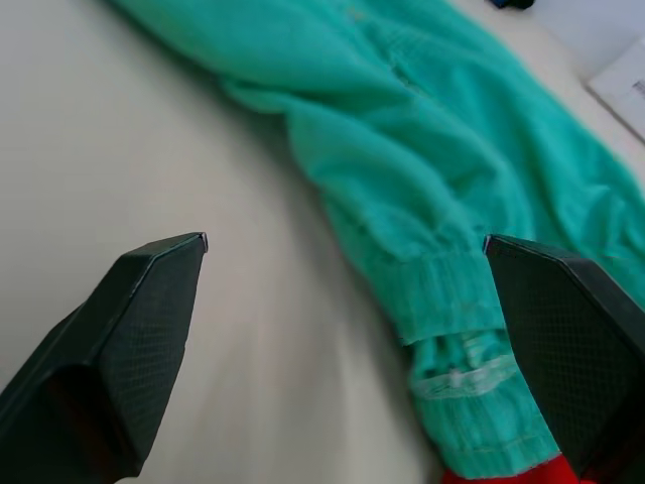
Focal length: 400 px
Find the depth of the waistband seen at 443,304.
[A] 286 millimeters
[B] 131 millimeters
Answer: [B] 131 millimeters
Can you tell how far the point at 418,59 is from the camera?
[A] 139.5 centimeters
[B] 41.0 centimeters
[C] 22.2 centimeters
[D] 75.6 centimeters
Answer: [C] 22.2 centimeters
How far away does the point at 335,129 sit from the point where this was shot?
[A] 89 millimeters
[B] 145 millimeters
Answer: [B] 145 millimeters
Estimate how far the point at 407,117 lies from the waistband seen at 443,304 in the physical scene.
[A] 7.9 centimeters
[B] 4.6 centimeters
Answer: [A] 7.9 centimeters
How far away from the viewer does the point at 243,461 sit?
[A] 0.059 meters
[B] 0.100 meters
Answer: [B] 0.100 meters
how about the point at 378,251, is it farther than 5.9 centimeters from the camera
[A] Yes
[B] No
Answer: [A] Yes
